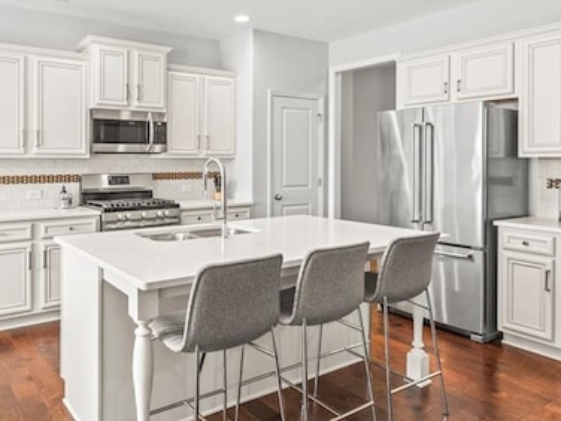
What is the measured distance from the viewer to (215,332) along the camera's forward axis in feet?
6.10

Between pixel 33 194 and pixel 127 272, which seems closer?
pixel 127 272

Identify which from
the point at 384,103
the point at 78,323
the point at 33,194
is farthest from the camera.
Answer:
the point at 384,103

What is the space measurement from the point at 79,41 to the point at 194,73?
1212mm

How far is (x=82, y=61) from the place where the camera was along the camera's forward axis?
414cm

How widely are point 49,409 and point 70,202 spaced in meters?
2.20

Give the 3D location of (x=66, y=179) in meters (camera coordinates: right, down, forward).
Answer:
(-2.06, -0.29, 4.40)

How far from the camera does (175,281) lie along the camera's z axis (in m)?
1.85

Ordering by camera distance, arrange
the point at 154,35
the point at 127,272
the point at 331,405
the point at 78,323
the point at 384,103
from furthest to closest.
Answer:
1. the point at 384,103
2. the point at 154,35
3. the point at 331,405
4. the point at 78,323
5. the point at 127,272

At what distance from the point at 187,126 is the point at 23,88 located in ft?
5.54

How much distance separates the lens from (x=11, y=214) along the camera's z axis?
368cm

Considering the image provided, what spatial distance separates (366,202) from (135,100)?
11.4 feet

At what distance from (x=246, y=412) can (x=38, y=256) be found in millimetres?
2184

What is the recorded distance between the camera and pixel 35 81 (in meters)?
3.87

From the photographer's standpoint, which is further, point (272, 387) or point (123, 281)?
point (272, 387)

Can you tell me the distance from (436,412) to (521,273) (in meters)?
1.46

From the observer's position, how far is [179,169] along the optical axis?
5.22 meters

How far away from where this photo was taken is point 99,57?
414 centimetres

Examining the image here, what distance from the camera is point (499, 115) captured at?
13.0 feet

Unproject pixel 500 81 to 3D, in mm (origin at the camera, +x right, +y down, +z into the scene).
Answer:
(1686, -1022, 4040)

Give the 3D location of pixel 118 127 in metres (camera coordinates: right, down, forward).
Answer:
(-1.54, -0.79, 4.40)

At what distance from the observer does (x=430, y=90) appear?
4.46m

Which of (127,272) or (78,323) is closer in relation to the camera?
(127,272)
